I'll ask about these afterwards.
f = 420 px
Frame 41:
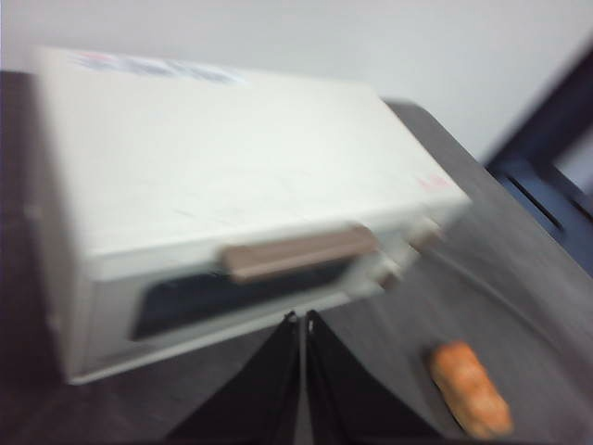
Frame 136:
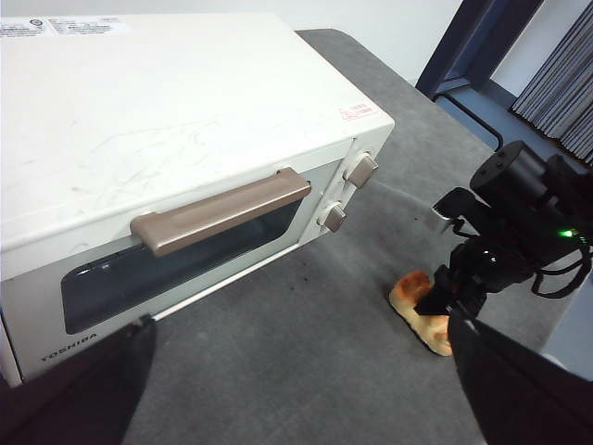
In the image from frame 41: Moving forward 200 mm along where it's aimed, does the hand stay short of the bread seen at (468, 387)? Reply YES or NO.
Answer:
YES.
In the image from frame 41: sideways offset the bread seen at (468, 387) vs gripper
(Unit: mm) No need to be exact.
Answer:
190 mm to the right.
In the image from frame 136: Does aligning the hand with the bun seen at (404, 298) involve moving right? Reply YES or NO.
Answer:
YES.
